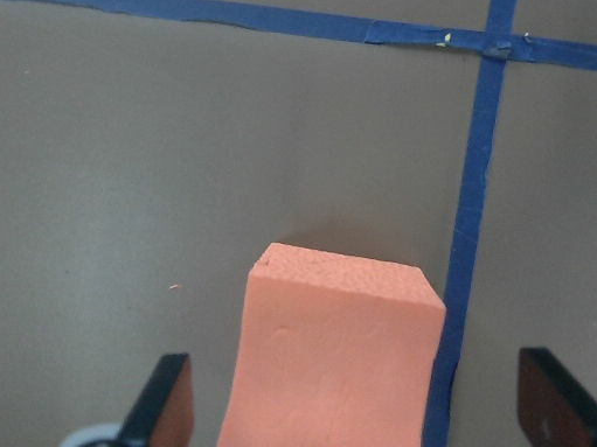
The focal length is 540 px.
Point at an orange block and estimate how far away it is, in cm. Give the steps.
Position in the image: (340, 330)
Endpoints: (239, 342), (429, 377)
Span in the image = sqrt((429 - 239)^2 + (377 - 342)^2) = 193 px
True span ≈ 5.5 cm
Distance = focal length * true span / span in the image = 540 * 5.5 / 193 = 15.4 cm
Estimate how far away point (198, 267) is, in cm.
21.7
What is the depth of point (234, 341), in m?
0.217
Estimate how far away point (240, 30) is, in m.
0.215
